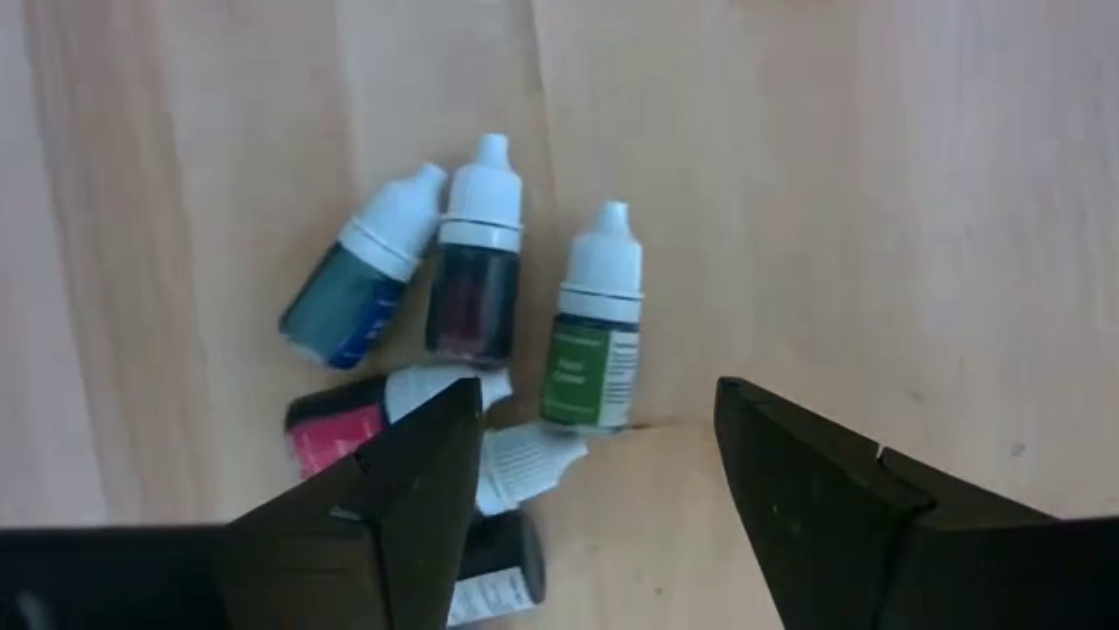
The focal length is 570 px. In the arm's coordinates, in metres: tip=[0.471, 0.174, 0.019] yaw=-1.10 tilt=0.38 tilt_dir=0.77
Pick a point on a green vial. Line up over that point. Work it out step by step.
Green vial: at (586, 342)
Spot straight below the gripper: (611, 403)
Error right in the image ≈ -0.005 m
Error up in the image ≈ 0.013 m
Image right, in the arm's axes = (cos(yaw), sin(yaw)) = (cos(-1.10), sin(-1.10)) = (0.454, -0.891)
Image up, in the arm's axes = (-sin(yaw), cos(yaw)) = (0.891, 0.454)
Move = error right × image right + error up × image up = -0.005 × (0.454, -0.891) + 0.013 × (0.891, 0.454) = (0.009, 0.010) m
Target = tip + move = (0.471, 0.174) + (0.009, 0.010) = (0.480, 0.184) m
Length of the move = √(0.009² + 0.010²) = 0.013 m
Lined up already (within 0.02 m)? 0.013 < 0.02, so yes
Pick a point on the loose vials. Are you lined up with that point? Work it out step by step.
Loose vials: at (476, 333)
Spot straight below the gripper: (611, 403)
Error right in the image ≈ -0.028 m
Error up in the image ≈ 0.013 m
Image right, in the arm's axes = (cos(yaw), sin(yaw)) = (cos(-1.10), sin(-1.10)) = (0.454, -0.891)
Image up, in the arm's axes = (-sin(yaw), cos(yaw)) = (0.891, 0.454)
Move = error right × image right + error up × image up = -0.028 × (0.454, -0.891) + 0.013 × (0.891, 0.454) = (-0.001, 0.031) m
Target = tip + move = (0.471, 0.174) + (-0.001, 0.031) = (0.470, 0.205) m
Length of the move = √((-0.001)² + 0.031²) = 0.031 m
Lined up (within 0.02 m)? 0.031 ≥ 0.02, so no
